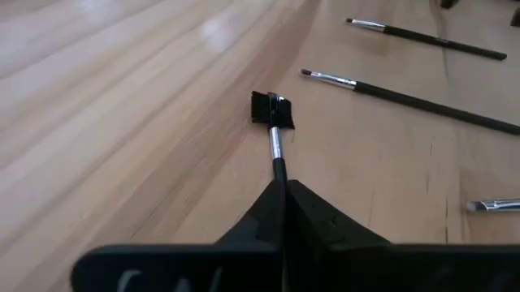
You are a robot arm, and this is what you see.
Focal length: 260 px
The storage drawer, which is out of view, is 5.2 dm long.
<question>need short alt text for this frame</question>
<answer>A black robot gripper near thin brushes laid out on a wooden table.</answer>
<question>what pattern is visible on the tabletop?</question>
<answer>wood grain streaks</answer>
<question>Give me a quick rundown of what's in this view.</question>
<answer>Several slim brushes with dark handles and silver metal collars lie on a light wooden surface. One near the middle has a black piece at its far end and lines up with the dark gripper at the bottom. The others are off to the right, one of them cut off by the frame edge.</answer>
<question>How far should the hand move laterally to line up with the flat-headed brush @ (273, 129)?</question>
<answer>The side-to-side move that centers the gripper on the flat-headed brush @ (273, 129) is 0.5cm left.</answer>
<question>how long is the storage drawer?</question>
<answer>5.2 dm</answer>
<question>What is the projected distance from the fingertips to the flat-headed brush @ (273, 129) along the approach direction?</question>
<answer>The approach depth from the fingertips to the flat-headed brush @ (273, 129) is about 1.1cm.</answer>
